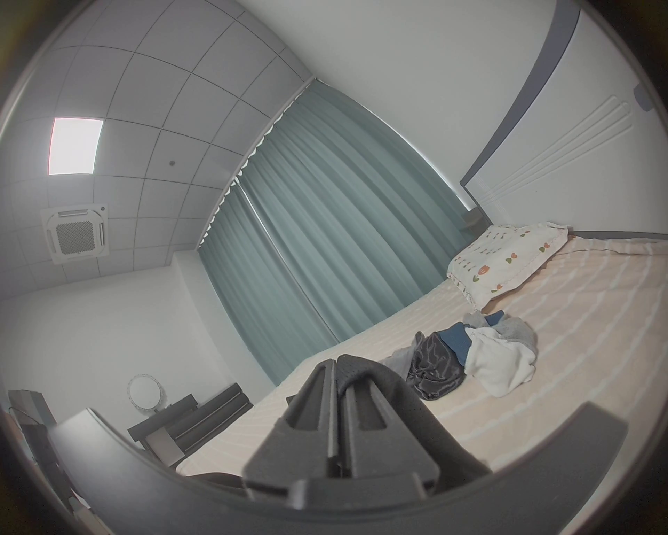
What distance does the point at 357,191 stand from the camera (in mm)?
1544

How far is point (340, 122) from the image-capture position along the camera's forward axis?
1.49 m

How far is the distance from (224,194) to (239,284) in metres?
1.35

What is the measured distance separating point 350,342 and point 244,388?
200.3 centimetres

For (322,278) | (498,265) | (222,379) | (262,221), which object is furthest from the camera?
(222,379)

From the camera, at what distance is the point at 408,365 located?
0.44 metres

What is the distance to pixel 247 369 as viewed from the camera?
7.738 feet

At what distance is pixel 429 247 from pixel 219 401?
3.04m

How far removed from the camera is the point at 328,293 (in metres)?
1.81

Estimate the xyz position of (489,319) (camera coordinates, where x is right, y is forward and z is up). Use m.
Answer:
(0.409, 0.370, -0.135)

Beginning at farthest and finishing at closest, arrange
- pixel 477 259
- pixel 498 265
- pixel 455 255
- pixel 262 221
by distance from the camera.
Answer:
pixel 262 221, pixel 455 255, pixel 477 259, pixel 498 265

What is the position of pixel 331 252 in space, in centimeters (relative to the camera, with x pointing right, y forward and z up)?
(-2.0, 173.2, 15.6)

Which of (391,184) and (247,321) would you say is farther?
(247,321)

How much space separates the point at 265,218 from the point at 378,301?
5.118 feet

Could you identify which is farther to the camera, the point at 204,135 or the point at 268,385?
the point at 268,385

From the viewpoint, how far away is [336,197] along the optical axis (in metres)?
1.63

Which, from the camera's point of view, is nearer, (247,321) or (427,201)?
(427,201)

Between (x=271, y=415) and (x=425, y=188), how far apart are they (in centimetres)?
189.8

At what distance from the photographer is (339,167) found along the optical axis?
1.57m

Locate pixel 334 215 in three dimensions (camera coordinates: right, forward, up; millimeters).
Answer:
(10, 1667, 495)

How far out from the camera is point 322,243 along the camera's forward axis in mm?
1759

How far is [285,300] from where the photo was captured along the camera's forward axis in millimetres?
2060

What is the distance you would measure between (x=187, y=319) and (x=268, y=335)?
1.50 m
